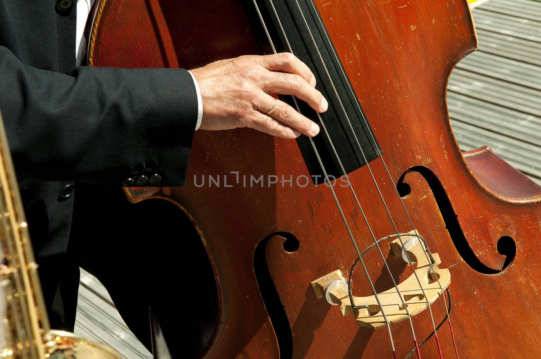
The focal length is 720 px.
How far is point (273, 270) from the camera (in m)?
0.923
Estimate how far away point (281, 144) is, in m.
0.914
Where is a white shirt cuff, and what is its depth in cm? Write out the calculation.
Pixel: (198, 102)
Opposite edges: (190, 71), (198, 128)
Size in pixels = √((198 − 190)² + (128 − 71)²) = 58 px
True size ≈ 6.5 cm
Depth = focal length × true size ÷ size in pixels = 720 × 6.5 ÷ 58 = 80.7 cm
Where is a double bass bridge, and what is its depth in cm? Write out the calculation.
Pixel: (394, 294)
Opposite edges: (317, 297), (448, 269)
Size in pixels = √((448 − 317)² + (297 − 269)²) = 134 px
True size ≈ 16.9 cm
Depth = focal length × true size ÷ size in pixels = 720 × 16.9 ÷ 134 = 90.8 cm
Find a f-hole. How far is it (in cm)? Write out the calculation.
Pixel: (456, 228)
Opposite edges: (408, 170), (502, 271)
Size in pixels = √((502 − 408)² + (271 − 170)²) = 138 px
True size ≈ 19.0 cm
Depth = focal length × true size ÷ size in pixels = 720 × 19.0 ÷ 138 = 99.1 cm
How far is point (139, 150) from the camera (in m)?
0.808
